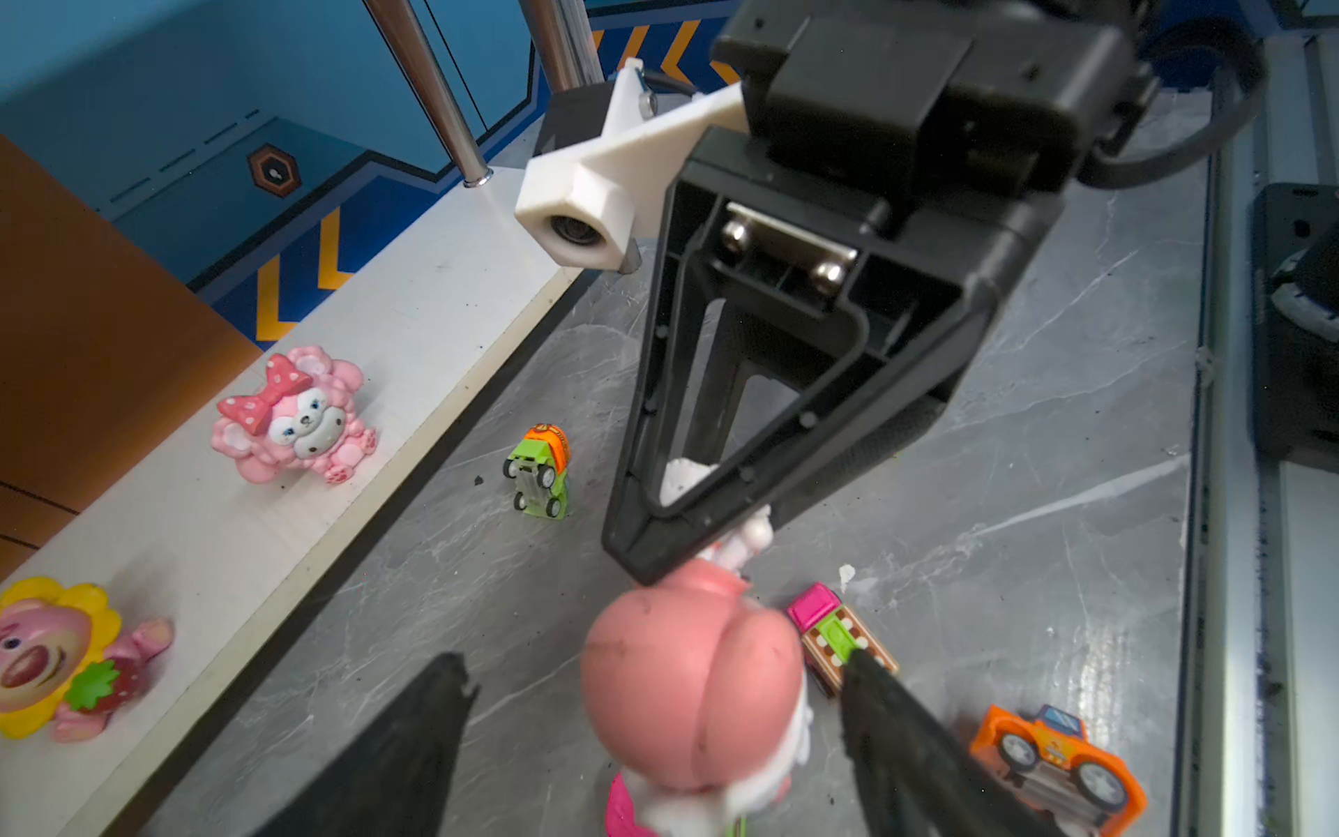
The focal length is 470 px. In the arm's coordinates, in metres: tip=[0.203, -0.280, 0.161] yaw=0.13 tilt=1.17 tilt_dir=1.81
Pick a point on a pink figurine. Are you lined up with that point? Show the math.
Pink figurine: at (697, 695)
Going straight down, the gripper lands at: (648, 681)
Offset right in the image ≈ 0.011 m
Offset up in the image ≈ -0.006 m
Image right, in the arm's axes = (cos(yaw), sin(yaw)) = (cos(0.13), sin(0.13)) = (0.992, 0.130)
Image up, in the arm's axes = (-sin(yaw), cos(yaw)) = (-0.130, 0.992)
Move = offset right × image right + offset up × image up = 0.011 × (0.992, 0.130) + (-0.006) × (-0.130, 0.992) = (0.012, -0.005) m
Goal = tip + move = (0.203, -0.280) + (0.012, -0.005) = (0.215, -0.285) m
Length of the move = √(0.012² + (-0.005)²) = 0.013 m
Lined up (within 0.02 m)? 0.013 < 0.02, so yes
